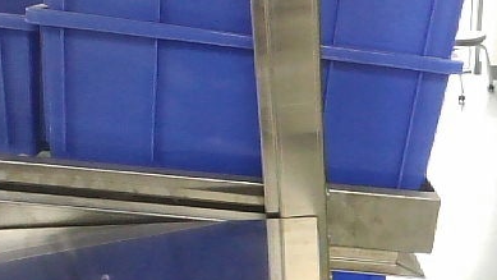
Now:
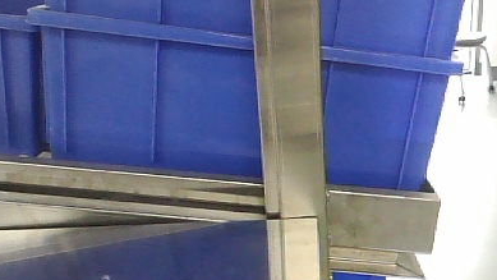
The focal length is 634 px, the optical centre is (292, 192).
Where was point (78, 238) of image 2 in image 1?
[77, 237]
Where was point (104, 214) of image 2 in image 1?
[103, 213]
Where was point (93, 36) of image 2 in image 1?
[93, 35]
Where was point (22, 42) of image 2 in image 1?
[21, 41]
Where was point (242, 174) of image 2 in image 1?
[241, 173]
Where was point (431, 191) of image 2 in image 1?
[431, 190]
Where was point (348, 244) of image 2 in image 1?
[348, 244]
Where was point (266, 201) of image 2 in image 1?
[265, 200]
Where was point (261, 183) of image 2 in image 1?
[260, 182]
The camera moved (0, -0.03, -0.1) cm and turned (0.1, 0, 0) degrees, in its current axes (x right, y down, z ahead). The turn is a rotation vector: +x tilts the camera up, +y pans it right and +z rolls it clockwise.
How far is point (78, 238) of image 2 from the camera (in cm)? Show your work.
Match in image 1: (77, 237)
Lens distortion: small
Without the rotation = (77, 237) rotated by (-0.1, 0, 0) degrees = (77, 238)
Shift in x = 77 - 78 = -1 px, too small to triangulate
Depth by eye ≈ 63.7 cm
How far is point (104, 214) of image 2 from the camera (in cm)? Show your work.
Match in image 1: (103, 213)
Lens distortion: small
Without the rotation = (103, 213) rotated by (-0.1, 0, 0) degrees = (103, 214)
Shift in x = 103 - 104 = -1 px, too small to triangulate
Depth by eye ≈ 67.1 cm
